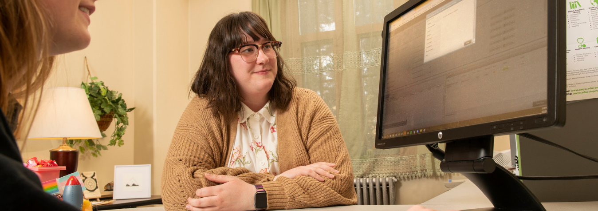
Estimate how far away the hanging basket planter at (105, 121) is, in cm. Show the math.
Endpoints: (112, 111), (99, 129)
Actual span ≈ 15.5 cm
Span in the image = √((112 - 99)² + (129 - 111)²) = 22 px
Focal length ≈ 360 px
Depth = focal length × actual span / span in the image = 360 × 15.5 / 22 = 253.6 cm
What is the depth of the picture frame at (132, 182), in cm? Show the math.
Endpoints: (113, 182), (150, 182)
Actual span ≈ 22.0 cm
Span in the image = 150 - 113 = 37 px
Depth = focal length × actual span / span in the image = 360 × 22.0 / 37 = 214.1 cm
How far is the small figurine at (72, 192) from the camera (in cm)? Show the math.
Endpoints: (75, 176), (72, 205)
Actual span ≈ 5.2 cm
Span in the image = √((75 - 72)² + (205 - 176)²) = 29 px
Depth = focal length × actual span / span in the image = 360 × 5.2 / 29 = 64.6 cm
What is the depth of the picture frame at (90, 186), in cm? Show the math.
Endpoints: (88, 171), (93, 198)
Actual span ≈ 16.3 cm
Span in the image = √((93 - 88)² + (198 - 171)²) = 27 px
Depth = focal length × actual span / span in the image = 360 × 16.3 / 27 = 217.3 cm
